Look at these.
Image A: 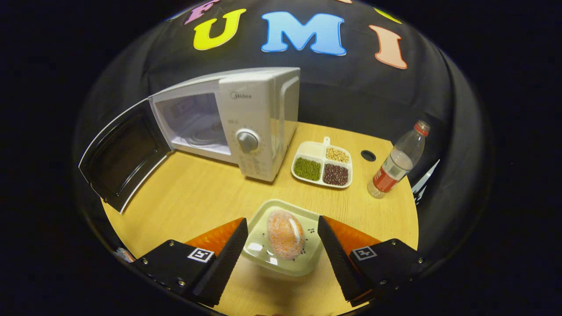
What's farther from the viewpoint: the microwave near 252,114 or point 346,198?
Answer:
point 346,198
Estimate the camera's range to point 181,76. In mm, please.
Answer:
500
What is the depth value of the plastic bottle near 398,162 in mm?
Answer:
204
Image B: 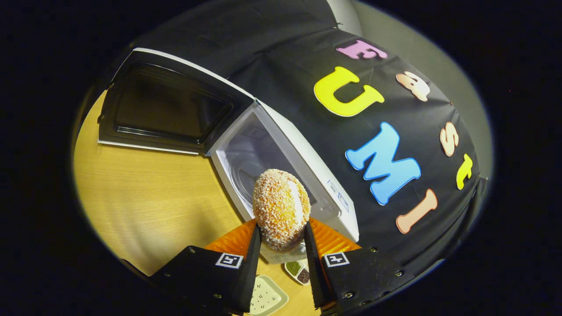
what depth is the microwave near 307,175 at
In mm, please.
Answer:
252
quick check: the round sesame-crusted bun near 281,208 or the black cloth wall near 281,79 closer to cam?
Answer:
round sesame-crusted bun
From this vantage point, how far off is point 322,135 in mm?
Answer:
645
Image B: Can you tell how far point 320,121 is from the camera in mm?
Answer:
640
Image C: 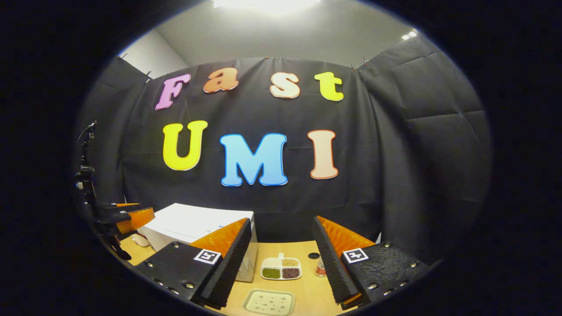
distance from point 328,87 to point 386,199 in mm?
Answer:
1100
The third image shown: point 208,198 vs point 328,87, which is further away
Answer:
point 328,87
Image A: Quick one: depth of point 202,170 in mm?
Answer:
326
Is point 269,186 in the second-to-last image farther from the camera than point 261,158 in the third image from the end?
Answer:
No
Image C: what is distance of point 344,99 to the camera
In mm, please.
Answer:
1011
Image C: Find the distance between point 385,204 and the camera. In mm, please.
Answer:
794
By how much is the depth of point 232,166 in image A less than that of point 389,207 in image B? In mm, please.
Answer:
216
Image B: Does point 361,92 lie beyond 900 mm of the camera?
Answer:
No
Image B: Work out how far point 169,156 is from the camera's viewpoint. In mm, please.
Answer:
253
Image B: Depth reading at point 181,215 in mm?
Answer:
207
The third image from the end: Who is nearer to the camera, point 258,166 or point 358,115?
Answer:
point 258,166
